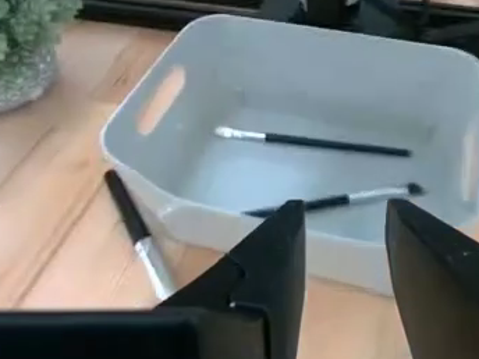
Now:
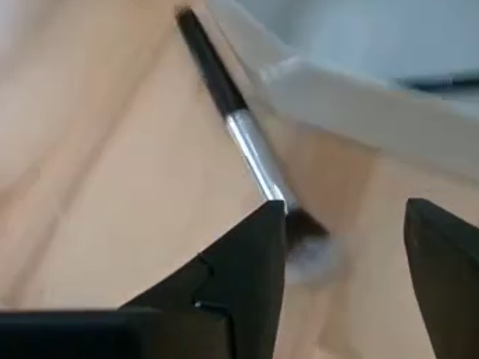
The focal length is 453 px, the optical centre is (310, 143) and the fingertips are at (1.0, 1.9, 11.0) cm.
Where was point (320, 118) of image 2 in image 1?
[200, 239]
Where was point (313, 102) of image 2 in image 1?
[190, 227]
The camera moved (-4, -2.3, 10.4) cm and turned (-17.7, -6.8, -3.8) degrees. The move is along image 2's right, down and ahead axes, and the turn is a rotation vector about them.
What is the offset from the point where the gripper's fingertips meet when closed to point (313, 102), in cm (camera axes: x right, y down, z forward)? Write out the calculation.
In image 1: (190, 227)
Lens distortion: small
With the camera's turn undone = (190, 227) rotated by (17.7, 6.8, 3.8) degrees = (246, 79)
Disparity in x = 246 - 313 = -67 px
Pixels from centre = 246 - 310 = -64 px
Depth = (focal length × move right - pixels from centre × move ahead) / disparity = (453 × (-4) - (-64) × 10.4) / (-67) = (-1812 - (-665.6)) / (-67) = -1146.4 / (-67) = 17.1 cm
Right of the camera = (x - centre x) × depth / focal length = (313 - 310) × 17.1 / 453 = 0.1 cm
Down from the camera = (y - centre y) × depth / focal length = (102 - 143) × 17.1 / 453 = -1.5 cm
Offset = (right, down, depth) - fingertips = (0.1, -1.5, 17.1) - (1.0, 1.9, 11.0) = (-0.9, -3.4, 6.1) cm
Between the fingers? no
